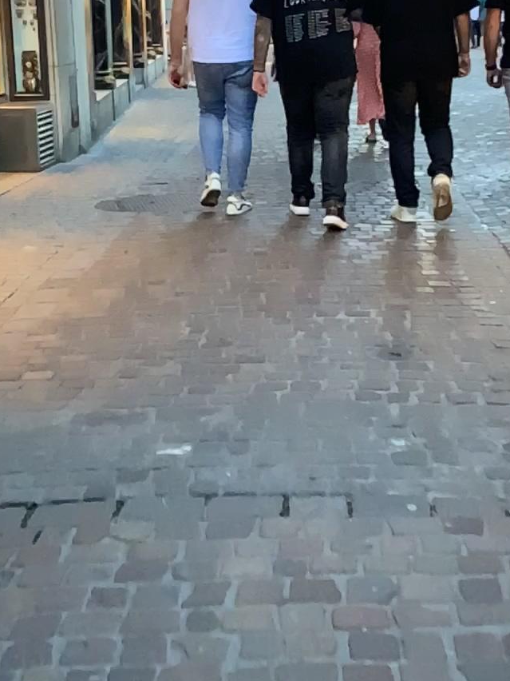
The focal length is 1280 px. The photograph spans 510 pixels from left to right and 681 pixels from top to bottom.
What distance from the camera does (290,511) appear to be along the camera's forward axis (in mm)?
3304

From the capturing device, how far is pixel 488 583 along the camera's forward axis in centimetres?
282

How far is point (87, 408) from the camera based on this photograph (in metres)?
4.16

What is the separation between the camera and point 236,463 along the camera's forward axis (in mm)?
3679

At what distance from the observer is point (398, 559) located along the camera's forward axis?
117 inches

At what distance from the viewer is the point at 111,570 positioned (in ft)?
9.54

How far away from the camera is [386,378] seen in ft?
14.6
